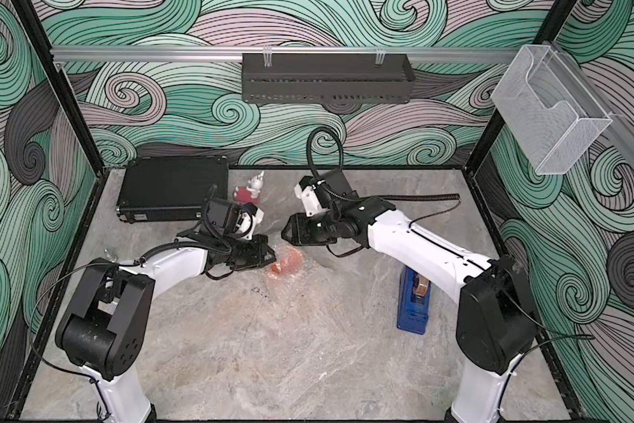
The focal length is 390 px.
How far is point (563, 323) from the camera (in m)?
0.905
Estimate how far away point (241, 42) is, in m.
0.969
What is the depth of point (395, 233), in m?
0.596
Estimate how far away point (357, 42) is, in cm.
96.8
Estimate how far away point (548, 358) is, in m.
0.897
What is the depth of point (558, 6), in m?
0.879
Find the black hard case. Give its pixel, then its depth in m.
(158, 182), 1.134 m
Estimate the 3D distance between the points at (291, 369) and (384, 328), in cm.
23.7
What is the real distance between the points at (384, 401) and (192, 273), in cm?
48.7
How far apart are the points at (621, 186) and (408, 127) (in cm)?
53.0
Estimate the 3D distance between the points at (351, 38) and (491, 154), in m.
0.583
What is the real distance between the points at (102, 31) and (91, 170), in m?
0.465
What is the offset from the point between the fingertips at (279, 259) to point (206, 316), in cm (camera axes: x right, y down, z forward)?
-17.2, 13.6, 0.9
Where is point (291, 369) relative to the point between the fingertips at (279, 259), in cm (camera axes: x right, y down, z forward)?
2.5, 22.7, -6.8
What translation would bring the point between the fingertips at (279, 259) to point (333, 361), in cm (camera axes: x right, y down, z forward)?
11.7, 21.3, -5.7
